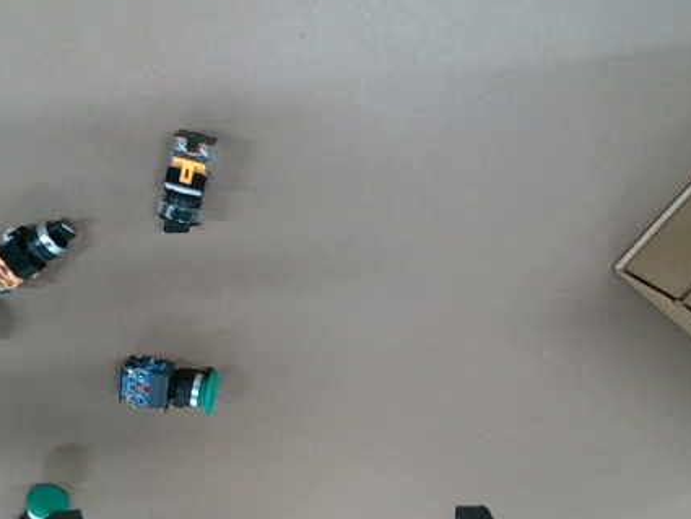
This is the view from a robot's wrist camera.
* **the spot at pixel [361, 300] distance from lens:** 53 cm.
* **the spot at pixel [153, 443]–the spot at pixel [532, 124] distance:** 42 cm.
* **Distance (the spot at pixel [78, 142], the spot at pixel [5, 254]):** 10 cm.
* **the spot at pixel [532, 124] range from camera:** 50 cm.
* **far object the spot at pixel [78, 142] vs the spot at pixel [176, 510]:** The spot at pixel [176, 510].
